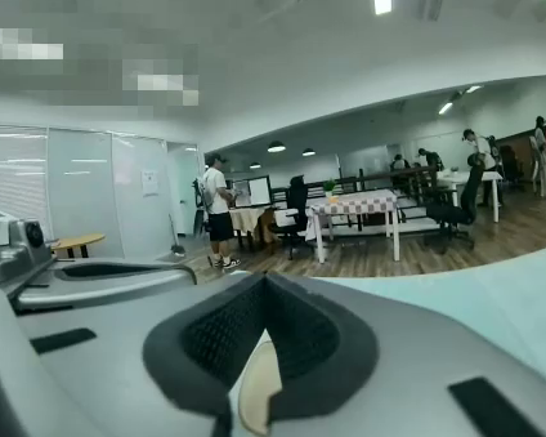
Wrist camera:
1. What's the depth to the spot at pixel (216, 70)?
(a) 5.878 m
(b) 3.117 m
b
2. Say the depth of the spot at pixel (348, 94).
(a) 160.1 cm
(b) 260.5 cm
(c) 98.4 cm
b
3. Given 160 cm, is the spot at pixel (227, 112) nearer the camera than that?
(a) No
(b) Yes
a
